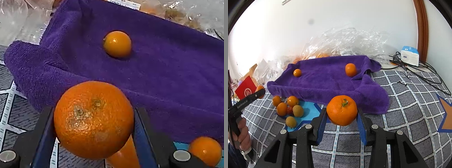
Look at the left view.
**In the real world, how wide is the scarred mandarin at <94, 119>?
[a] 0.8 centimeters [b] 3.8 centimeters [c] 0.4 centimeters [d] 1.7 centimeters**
b

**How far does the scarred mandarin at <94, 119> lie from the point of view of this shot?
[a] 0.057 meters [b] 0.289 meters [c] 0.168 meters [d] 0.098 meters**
d

